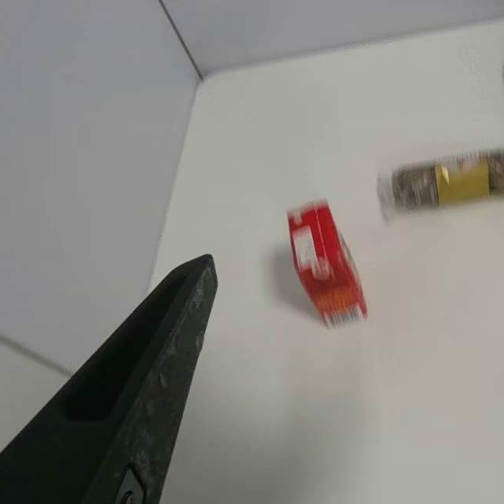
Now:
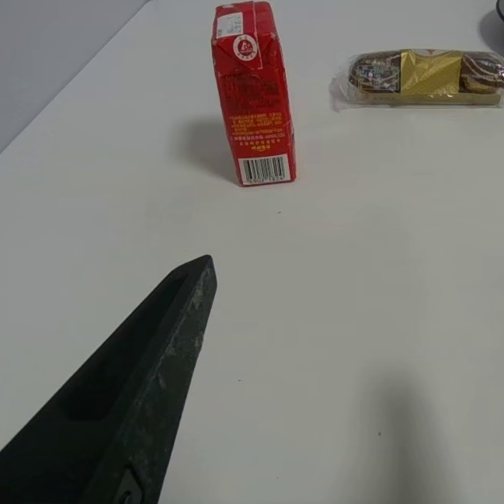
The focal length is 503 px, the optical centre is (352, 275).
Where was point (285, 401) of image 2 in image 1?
out of view
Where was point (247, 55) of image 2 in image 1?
[321, 273]
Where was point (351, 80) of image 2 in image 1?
[396, 195]
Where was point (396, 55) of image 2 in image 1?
[431, 172]
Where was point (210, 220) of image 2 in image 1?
[312, 363]
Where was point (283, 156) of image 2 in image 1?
[355, 304]
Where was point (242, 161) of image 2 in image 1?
[326, 315]
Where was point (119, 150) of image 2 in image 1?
[226, 293]
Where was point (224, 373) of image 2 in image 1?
[350, 502]
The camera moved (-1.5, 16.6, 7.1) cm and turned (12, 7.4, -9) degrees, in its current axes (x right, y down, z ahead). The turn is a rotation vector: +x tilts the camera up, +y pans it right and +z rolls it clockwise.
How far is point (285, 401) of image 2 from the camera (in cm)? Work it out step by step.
Match in image 1: out of view, so can't triangulate
Estimated depth ≈ 20.4 cm
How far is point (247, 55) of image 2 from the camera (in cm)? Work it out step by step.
Match in image 1: (321, 273)
Lens distortion: small
With the camera's turn undone = (321, 273) rotated by (-12, -7.4, 9) degrees = (246, 370)
Disparity in y = 370 - 55 = 315 px
Pixels from centre = 370 - 275 = 95 px
Depth = (focal length × move down - pixels from centre × move ahead) / disparity = (503 × 16.6 - 95 × 7.1) / 315 = (8349.8 - 674.5) / 315 = 7675.3 / 315 = 24.4 cm
